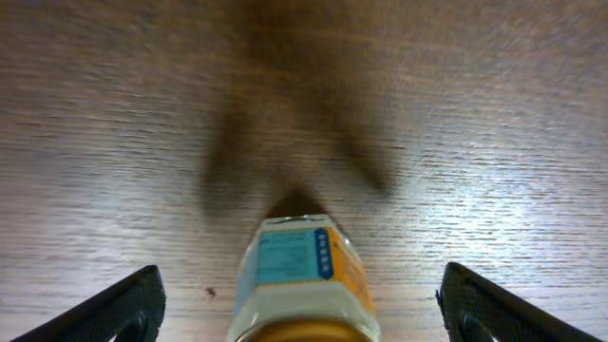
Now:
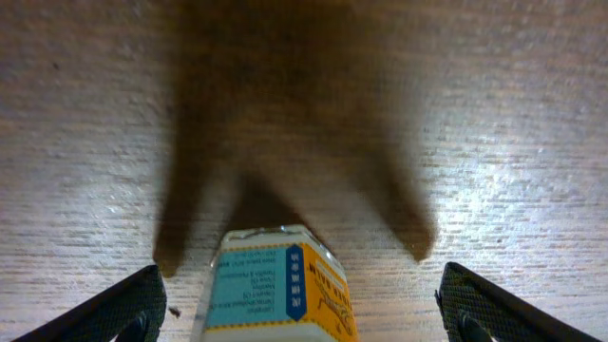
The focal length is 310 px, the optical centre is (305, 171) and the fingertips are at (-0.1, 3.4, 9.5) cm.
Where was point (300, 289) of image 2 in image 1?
[328, 258]
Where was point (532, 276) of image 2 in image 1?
[520, 267]
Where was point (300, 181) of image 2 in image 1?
[325, 176]
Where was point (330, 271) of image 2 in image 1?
[349, 252]
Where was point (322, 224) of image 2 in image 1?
[341, 214]
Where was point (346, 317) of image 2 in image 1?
[363, 288]
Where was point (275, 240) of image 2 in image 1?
[305, 224]
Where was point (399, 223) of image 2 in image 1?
[405, 215]
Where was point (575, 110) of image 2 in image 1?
[544, 123]
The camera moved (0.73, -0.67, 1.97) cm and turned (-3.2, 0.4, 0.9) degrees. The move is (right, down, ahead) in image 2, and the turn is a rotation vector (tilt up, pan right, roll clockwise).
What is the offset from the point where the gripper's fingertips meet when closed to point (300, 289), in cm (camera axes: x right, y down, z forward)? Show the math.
In image 1: (328, 258)
Lens distortion: small
With the camera's turn undone = (328, 258) rotated by (3.2, -0.4, -0.9) degrees = (327, 239)
Shift in y = 239 - 289 = -50 px
Pixels from centre = 239 - 171 = 68 px
Depth = (focal length · move down - pixels from centre · move ahead) / shift = (310 · (-0.67) - 68 · 1.97) / (-50) = (-207.7 - 133.96) / (-50) = -341.66 / (-50) = 6.8 cm
Right of the camera = (x - centre x) · depth / focal length = (300 - 305) · 6.8 / 310 = -0.1 cm
Down from the camera = (y - centre y) · depth / focal length = (289 - 171) · 6.8 / 310 = 2.6 cm
From the fingertips = (right, down, depth) - fingertips = (-0.1, 2.6, 6.8) - (-0.1, 3.4, 9.5) = (0.0, -0.8, -2.7) cm
Between the fingers? no
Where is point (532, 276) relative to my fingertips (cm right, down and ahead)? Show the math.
In image 1: (520, 267)
Lens distortion: small
With the camera's turn undone = (520, 267) rotated by (3.2, -0.4, -0.9) degrees = (515, 245)
Shift in y = 245 - 276 = -31 px
Pixels from centre = 245 - 171 = 74 px
Depth = (focal length · move down - pixels from centre · move ahead) / shift = (310 · (-0.67) - 74 · 1.97) / (-31) = (-207.7 - 145.78) / (-31) = -353.48 / (-31) = 11.4 cm
Right of the camera ≈ 8.5 cm
Down from the camera ≈ 3.9 cm
From the fingertips = (right, down, depth) - fingertips = (8.5, 3.9, 11.4) - (-0.1, 3.4, 9.5) = (8.6, 0.5, 1.9) cm
Between the fingers? no
